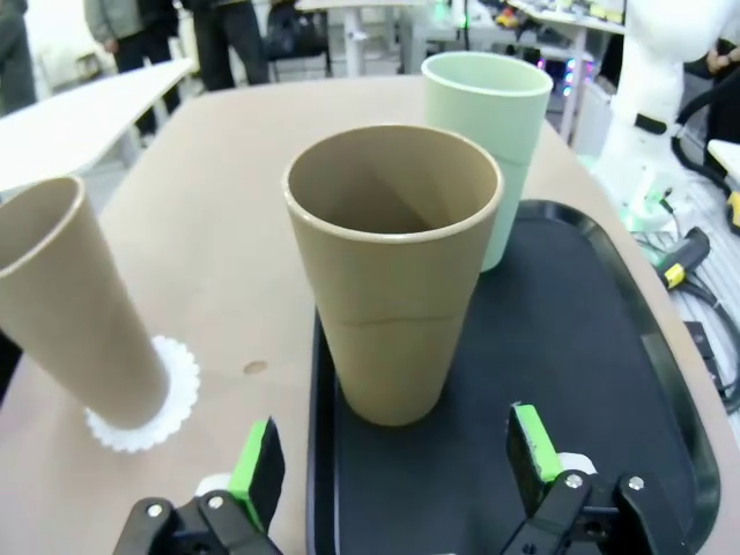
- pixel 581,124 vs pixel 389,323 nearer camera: pixel 389,323
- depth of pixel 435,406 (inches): 10.2
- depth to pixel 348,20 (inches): 61.7
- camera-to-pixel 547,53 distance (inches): 79.9
